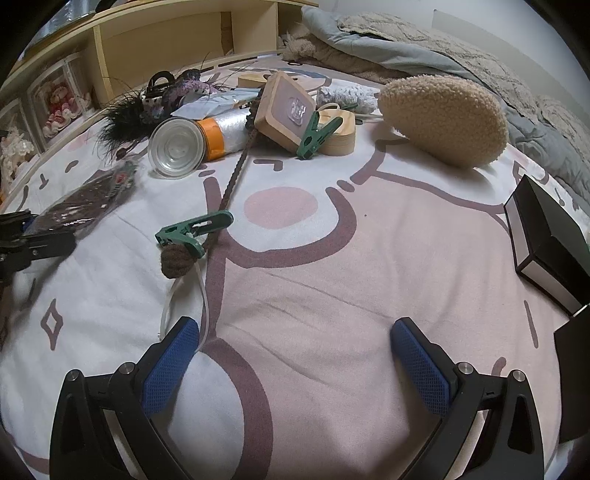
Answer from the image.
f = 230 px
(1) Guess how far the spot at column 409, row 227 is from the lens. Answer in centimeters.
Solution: ~13.9 centimeters
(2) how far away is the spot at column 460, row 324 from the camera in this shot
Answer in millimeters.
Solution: ~98 millimeters
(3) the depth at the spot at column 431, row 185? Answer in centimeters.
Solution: ~17.0 centimeters
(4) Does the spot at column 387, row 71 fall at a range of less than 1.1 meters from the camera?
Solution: Yes
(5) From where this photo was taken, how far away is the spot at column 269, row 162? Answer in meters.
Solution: ~0.184 meters
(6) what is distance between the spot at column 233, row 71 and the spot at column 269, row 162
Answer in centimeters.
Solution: ~37.4 centimeters
